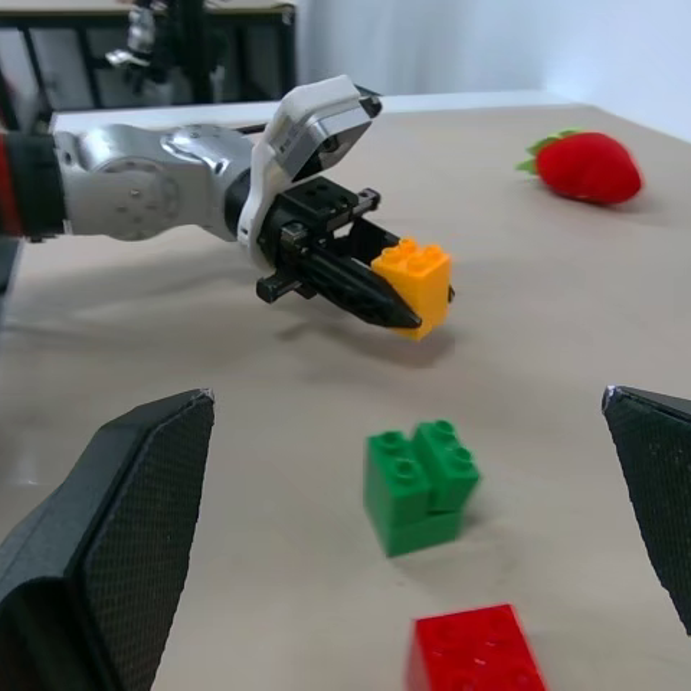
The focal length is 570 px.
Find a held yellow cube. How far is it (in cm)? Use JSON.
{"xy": [418, 284], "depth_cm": 28.5}
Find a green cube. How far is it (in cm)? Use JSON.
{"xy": [421, 482], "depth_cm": 20.1}
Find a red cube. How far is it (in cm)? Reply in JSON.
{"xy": [477, 657], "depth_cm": 15.1}
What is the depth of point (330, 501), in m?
0.24
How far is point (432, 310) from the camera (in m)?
0.30
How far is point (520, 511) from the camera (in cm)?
23.8
